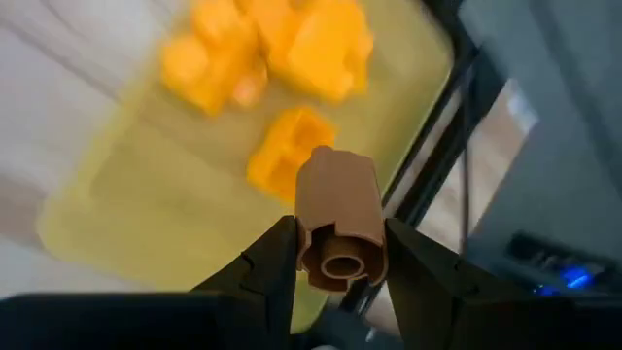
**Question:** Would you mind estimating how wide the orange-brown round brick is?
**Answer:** about 2.7 centimetres

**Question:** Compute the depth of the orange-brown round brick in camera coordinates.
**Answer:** about 9.6 centimetres

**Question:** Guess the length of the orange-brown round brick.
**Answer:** about 4.9 centimetres

